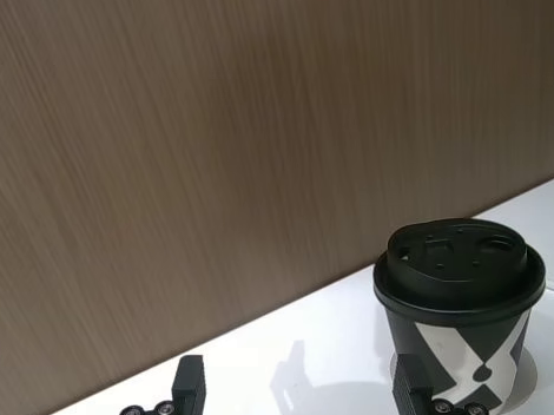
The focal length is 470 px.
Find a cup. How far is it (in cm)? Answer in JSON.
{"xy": [457, 283], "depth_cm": 21.5}
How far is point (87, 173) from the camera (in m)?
0.32
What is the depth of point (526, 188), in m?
0.53
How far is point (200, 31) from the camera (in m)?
0.31
